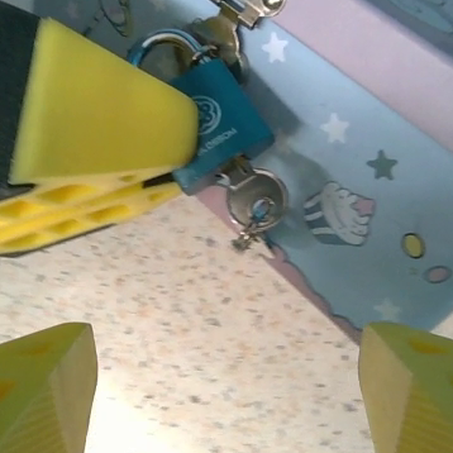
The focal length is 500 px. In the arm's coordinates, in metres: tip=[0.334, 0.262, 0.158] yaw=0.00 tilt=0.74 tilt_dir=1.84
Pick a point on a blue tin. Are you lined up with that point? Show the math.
Blue tin: pixel (420, 171)
Spot straight below the gripper: (299, 312)
Offset right in the picture ≈ 0.040 m
Offset up in the picture ≈ 0.035 m
Picture right, in the arm's axes = (cos(yaw), sin(yaw)) = (cos(0.00), sin(0.00)) = (1.000, 0.000)
Picture up, in the arm's axes = (-sin(yaw), cos(yaw)) = (0.000, 1.000)
Move = offset right × picture right + offset up × picture up = 0.040 × (1.000, 0.000) + 0.035 × (0.000, 1.000) = (0.040, 0.035) m
Goal = tip + move = (0.334, 0.262) + (0.040, 0.035) = (0.374, 0.297) m
Distance to move = √(0.040² + 0.035²) = 0.053 m
Lined up (within 0.02 m)? 0.053 ≥ 0.02, so no
